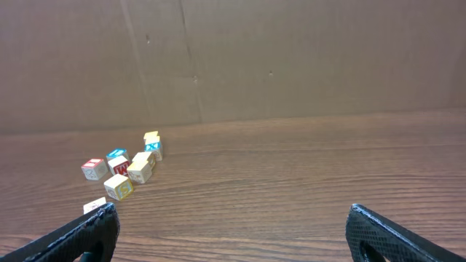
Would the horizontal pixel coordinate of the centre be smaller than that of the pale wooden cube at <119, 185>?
no
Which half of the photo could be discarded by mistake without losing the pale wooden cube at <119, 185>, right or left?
right
